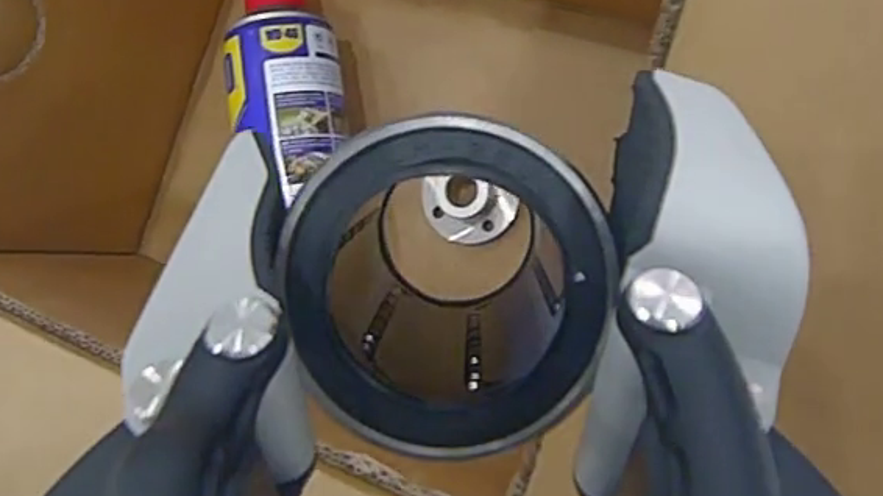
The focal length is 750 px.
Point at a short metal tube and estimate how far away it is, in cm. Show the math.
Pixel: (436, 417)
Endpoints: (404, 120), (499, 453)
Size in the image = √((499 − 404)² + (453 − 120)²) = 346 px
Real size ≈ 5.0 cm
Distance = focal length × real size ÷ size in the image = 750 × 5.0 ÷ 346 = 10.8 cm
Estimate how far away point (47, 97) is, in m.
0.380
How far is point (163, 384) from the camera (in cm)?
8.4
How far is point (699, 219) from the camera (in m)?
0.094
